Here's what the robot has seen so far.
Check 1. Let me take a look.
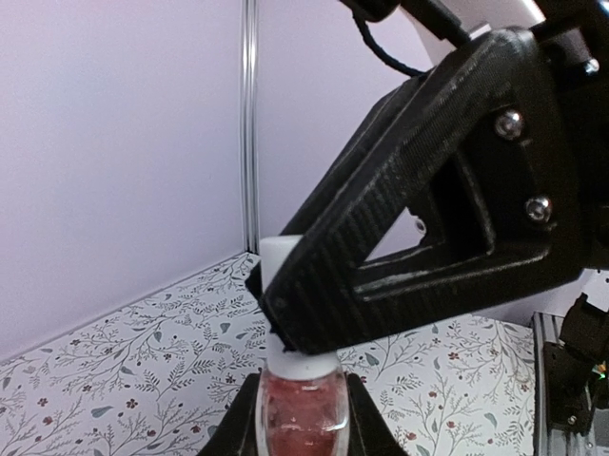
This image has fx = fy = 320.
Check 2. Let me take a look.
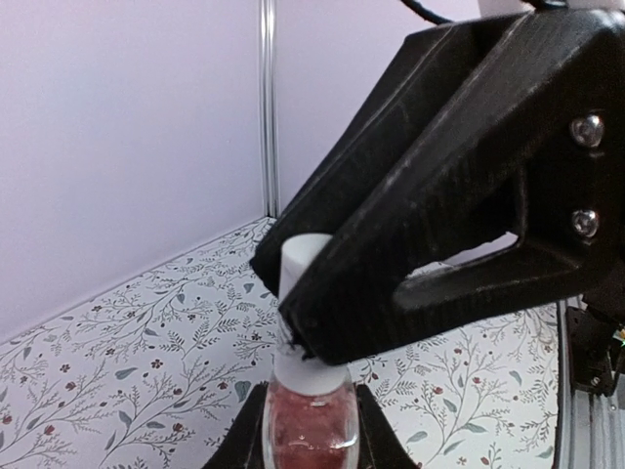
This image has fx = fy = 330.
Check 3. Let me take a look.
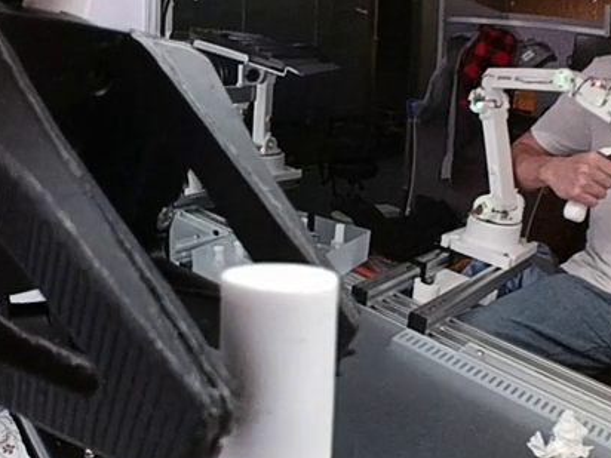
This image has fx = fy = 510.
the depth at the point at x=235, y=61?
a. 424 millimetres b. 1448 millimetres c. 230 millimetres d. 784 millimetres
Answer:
d.
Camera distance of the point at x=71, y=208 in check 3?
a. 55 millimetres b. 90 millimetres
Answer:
a.
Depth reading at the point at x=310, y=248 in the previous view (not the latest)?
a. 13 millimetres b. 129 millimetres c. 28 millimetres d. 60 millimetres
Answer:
d.
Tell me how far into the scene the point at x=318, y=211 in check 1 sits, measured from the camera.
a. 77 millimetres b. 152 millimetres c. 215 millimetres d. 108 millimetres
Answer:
a.
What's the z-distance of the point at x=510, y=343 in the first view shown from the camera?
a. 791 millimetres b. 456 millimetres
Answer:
b.
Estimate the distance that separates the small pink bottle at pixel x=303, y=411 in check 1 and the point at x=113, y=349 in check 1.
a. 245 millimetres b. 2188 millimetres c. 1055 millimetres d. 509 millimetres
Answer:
d.
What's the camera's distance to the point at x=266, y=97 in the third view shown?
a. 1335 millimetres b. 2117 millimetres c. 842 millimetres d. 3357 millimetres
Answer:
a.
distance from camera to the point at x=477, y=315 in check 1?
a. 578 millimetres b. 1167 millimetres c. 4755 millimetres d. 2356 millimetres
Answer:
a.
